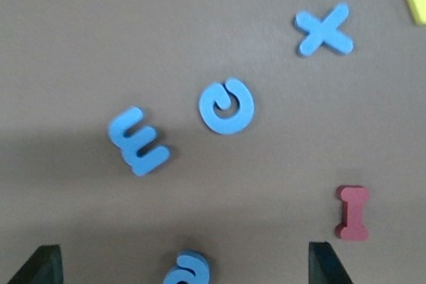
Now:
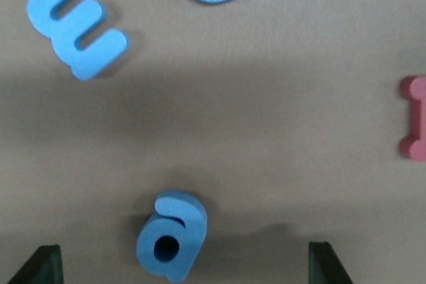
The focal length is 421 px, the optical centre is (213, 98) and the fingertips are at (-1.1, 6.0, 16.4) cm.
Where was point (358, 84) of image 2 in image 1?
[310, 188]
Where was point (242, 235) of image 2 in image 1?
out of view
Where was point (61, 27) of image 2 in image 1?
[128, 142]
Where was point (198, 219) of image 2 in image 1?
[204, 271]
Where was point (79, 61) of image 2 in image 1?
[138, 163]
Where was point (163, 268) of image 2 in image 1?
out of view
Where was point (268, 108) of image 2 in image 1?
[253, 200]
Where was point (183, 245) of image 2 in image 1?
out of view
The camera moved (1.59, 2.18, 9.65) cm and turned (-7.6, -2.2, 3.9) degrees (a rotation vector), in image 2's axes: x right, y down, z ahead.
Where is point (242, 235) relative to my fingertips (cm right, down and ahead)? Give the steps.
Match in image 1: out of view, so can't triangulate
Depth ≈ 16.6 cm
Right of the camera = (x - centre x) · depth / focal length = (242 - 213) · 16.6 / 421 = 1.1 cm
Down from the camera = (y - centre y) · depth / focal length = (235 - 98) · 16.6 / 421 = 5.4 cm
Offset = (right, down, depth) - fingertips = (1.1, 5.4, 16.6) - (-1.1, 6.0, 16.4) = (2.2, -0.6, 0.2) cm
Would the fingertips close on that exact spot? maybe
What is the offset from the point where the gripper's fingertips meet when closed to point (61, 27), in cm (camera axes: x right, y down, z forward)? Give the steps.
Match in image 1: (128, 142)
Lens distortion: small
With the camera's turn undone = (128, 142) rotated by (7.6, 2.2, -3.9) degrees = (146, 91)
Shift in x = 146 - 61 = 85 px
Pixels from centre = 146 - 213 = -67 px
Depth = (focal length · move right - pixels from centre · move ahead) / shift = (421 · 1.59 - (-67) · 9.65) / 85 = (669.39 - (-646.55)) / 85 = 1315.94 / 85 = 15.5 cm
Right of the camera = (x - centre x) · depth / focal length = (61 - 213) · 15.5 / 421 = -5.6 cm
Down from the camera = (y - centre y) · depth / focal length = (27 - 98) · 15.5 / 421 = -2.6 cm
Offset = (right, down, depth) - fingertips = (-5.6, -2.6, 15.5) - (-1.1, 6.0, 16.4) = (-4.5, -8.6, -0.9) cm
Would the fingertips close on that exact spot? no
